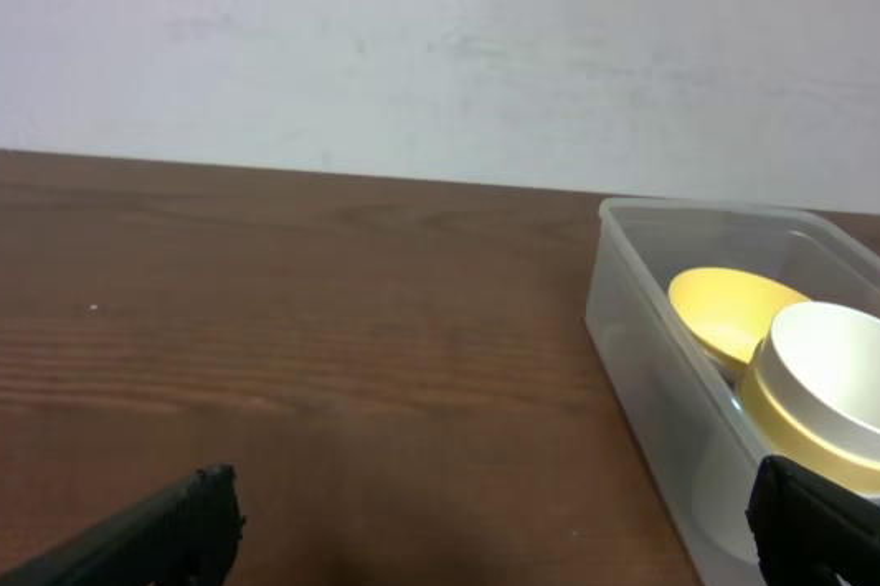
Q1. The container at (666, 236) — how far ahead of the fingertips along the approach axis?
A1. Approx. 30.2 cm.

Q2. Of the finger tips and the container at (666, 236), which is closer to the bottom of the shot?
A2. The finger tips are closer to the bottom edge than the container at (666, 236).

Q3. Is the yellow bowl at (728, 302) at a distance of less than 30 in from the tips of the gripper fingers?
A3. Yes.

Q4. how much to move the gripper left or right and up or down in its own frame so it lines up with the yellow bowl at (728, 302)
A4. It's 17.5 cm right and 9.9 cm down.

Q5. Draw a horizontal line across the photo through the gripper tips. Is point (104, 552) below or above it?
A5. Point (104, 552) appears below the gripper tips in the photo.

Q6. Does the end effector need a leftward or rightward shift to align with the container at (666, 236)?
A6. I'd say right.

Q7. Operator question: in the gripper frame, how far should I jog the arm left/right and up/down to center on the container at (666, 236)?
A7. The gripper should go 13.3 cm right and 6.0 cm down.

